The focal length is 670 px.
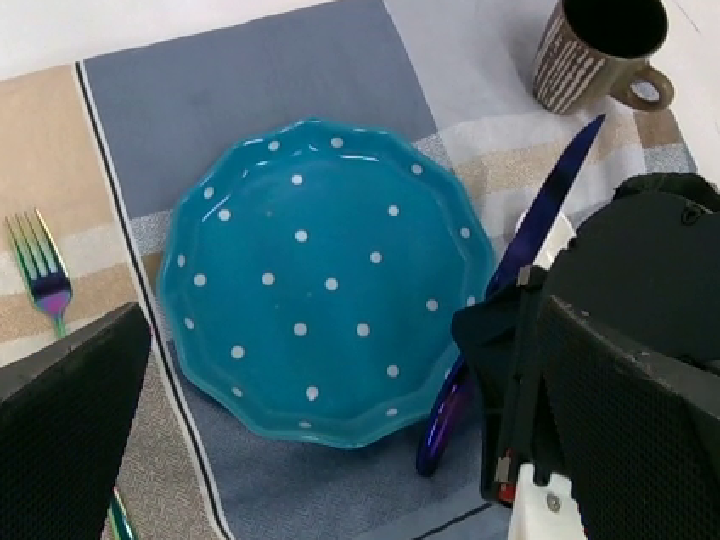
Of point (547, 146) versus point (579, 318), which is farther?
point (547, 146)

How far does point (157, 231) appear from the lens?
1.291 feet

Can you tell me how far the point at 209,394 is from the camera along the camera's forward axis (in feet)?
1.171

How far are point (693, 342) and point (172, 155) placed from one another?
33.6 cm

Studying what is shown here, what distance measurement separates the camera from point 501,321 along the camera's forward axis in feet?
1.040

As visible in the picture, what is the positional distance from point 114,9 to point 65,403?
1.317 feet

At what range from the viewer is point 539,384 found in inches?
9.98

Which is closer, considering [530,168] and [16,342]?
[16,342]

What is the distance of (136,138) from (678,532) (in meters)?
0.383

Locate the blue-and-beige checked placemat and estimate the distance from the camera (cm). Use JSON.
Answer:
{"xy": [292, 78], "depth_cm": 43.2}

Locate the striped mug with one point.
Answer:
[600, 39]

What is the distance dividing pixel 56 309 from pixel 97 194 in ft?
0.238

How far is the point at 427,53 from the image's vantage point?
452 millimetres

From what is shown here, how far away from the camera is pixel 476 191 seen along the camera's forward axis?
419 millimetres

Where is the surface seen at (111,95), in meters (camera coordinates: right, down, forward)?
(-0.158, -0.110, 0.412)

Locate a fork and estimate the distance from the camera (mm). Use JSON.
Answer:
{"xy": [53, 287], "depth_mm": 376}

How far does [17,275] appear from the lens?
1.232 ft

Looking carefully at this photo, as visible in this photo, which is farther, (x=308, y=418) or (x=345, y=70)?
(x=345, y=70)

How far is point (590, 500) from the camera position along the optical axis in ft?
0.403

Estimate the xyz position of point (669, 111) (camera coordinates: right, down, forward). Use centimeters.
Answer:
(22.0, -11.3, 46.7)
